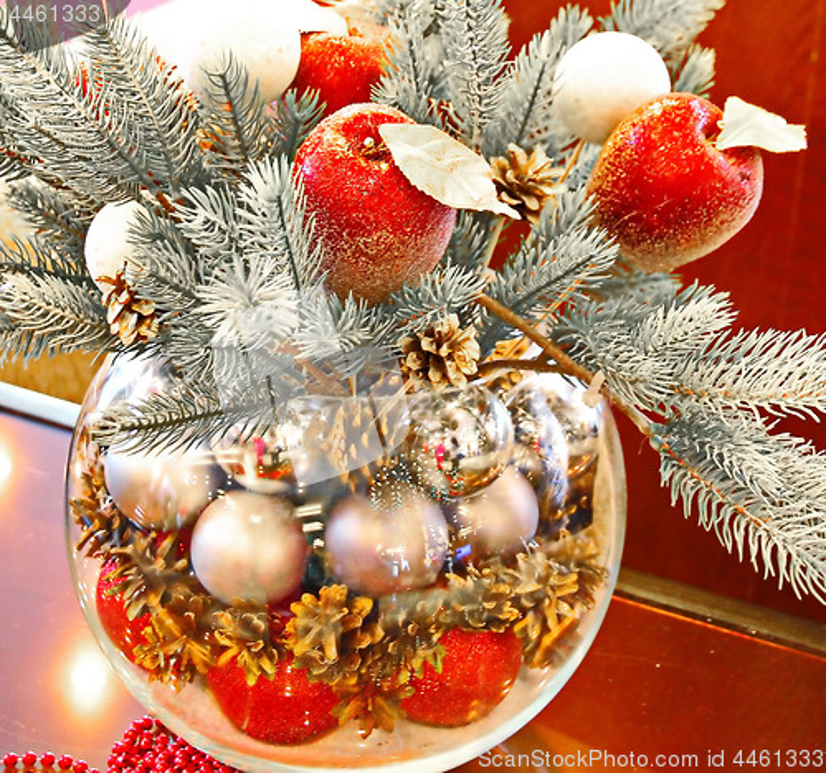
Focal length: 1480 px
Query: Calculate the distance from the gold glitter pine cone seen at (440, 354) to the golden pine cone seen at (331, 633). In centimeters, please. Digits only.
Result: 13.7
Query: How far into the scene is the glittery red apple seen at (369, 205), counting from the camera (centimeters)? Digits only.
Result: 63.0
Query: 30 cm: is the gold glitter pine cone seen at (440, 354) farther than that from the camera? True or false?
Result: true
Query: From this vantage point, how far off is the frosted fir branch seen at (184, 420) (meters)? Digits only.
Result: 0.662
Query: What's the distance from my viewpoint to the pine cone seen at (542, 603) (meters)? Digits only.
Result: 0.721
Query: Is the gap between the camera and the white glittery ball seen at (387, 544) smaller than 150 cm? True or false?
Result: true
